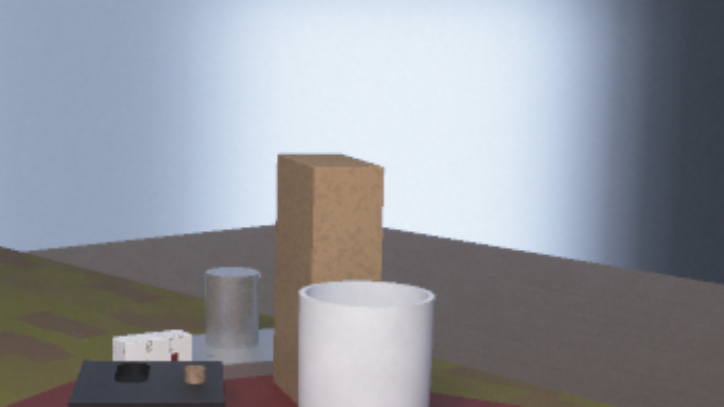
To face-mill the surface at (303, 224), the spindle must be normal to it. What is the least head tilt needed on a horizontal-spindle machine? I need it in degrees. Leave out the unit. 0
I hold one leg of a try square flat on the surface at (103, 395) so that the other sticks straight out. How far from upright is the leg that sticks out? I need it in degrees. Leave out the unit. 2
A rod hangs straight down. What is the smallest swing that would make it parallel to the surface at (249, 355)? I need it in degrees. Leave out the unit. 83
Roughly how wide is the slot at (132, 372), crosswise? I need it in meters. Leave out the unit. 0.023
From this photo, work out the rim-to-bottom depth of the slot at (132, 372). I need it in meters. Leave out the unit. 0.009
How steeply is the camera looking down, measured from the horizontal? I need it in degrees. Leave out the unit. 7
